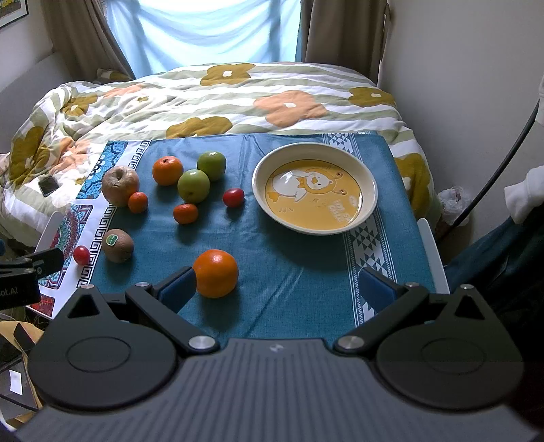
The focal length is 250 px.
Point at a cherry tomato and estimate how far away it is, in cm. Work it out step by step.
Pixel: (233, 198)
Opposite edges: (222, 197), (244, 197)
Size in the image = 244 - 222 = 22 px
Real size ~ 3.3 cm
Distance = focal length * real size / size in the image = 250 * 3.3 / 22 = 37.5 cm
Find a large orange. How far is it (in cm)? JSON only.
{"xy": [216, 267], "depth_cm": 28.1}
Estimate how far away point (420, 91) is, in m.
0.954
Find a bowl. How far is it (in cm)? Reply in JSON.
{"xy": [312, 187], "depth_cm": 42.0}
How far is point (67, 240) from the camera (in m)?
0.347
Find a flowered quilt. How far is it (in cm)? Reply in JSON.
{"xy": [63, 138], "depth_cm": 81.6}
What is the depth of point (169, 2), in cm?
109.9
